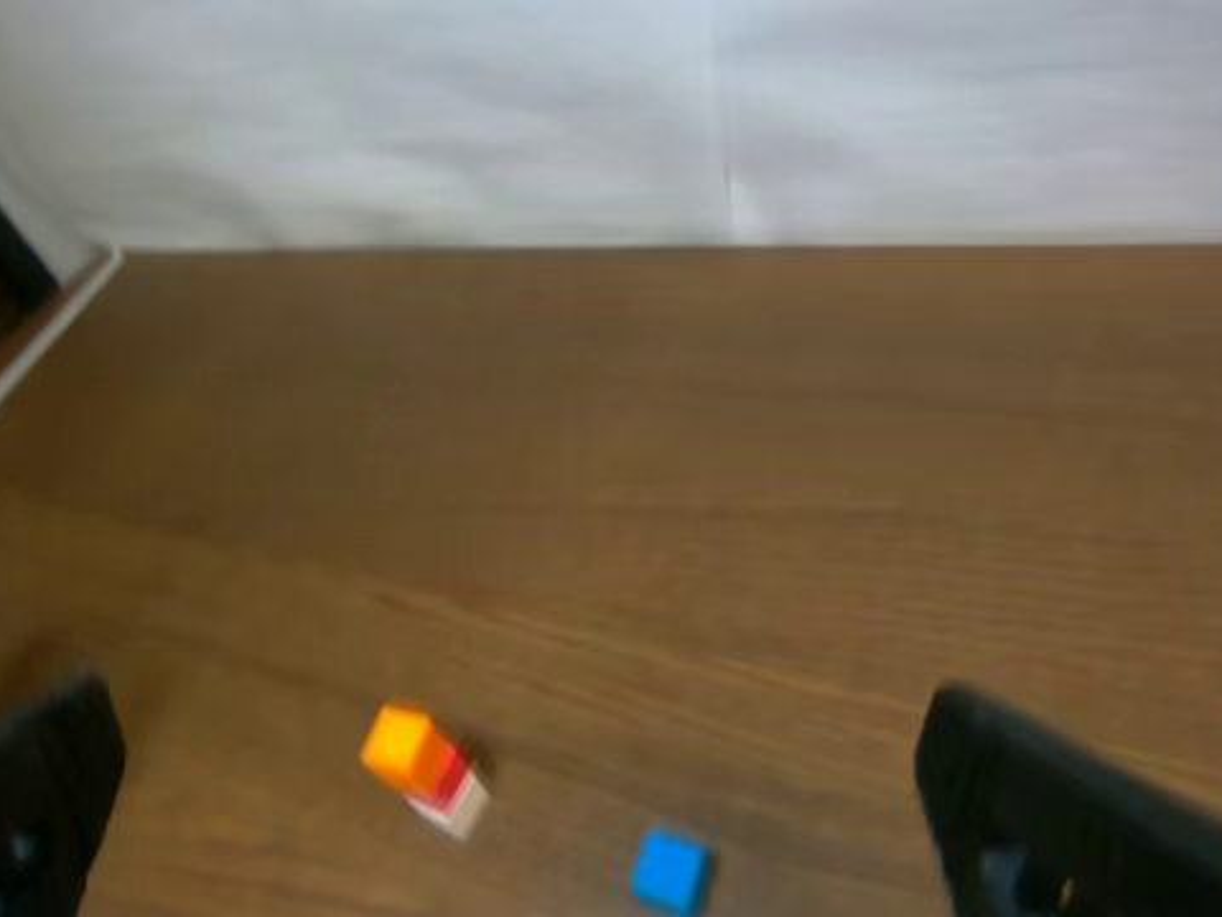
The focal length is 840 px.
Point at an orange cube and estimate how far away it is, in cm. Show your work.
Location: (406, 752)
Edge pixels: (373, 731), (444, 767)
Apparent span = √((444 - 373)² + (767 - 731)²) = 80 px
Real span ≈ 3.8 cm
Distance = focal length · real span / apparent span = 840 · 3.8 / 80 = 39.9 cm
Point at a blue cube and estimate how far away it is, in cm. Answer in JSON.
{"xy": [673, 864], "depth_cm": 35.7}
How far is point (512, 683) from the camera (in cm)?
46.8
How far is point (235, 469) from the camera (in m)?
0.677
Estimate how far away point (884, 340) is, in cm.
56.1
